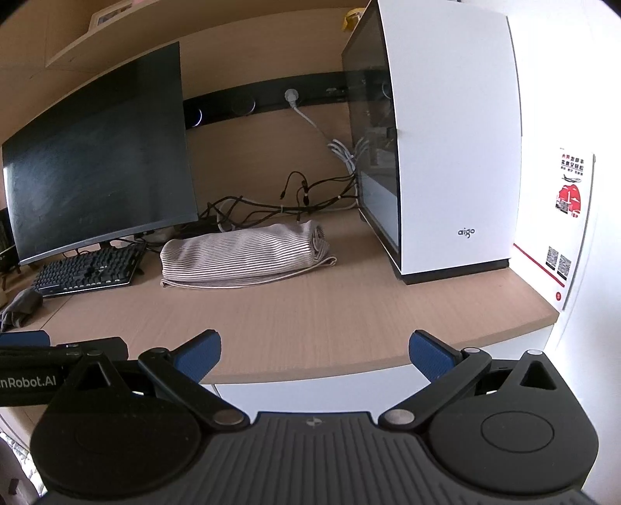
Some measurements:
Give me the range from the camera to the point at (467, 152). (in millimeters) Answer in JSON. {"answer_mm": 325}
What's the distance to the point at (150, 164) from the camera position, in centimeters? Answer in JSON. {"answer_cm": 52.1}
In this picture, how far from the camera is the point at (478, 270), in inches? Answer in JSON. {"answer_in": 16.1}
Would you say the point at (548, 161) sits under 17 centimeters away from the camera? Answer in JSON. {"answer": false}
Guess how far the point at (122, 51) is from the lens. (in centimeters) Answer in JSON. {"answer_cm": 48.9}
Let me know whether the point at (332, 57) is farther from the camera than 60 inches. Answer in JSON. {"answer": false}
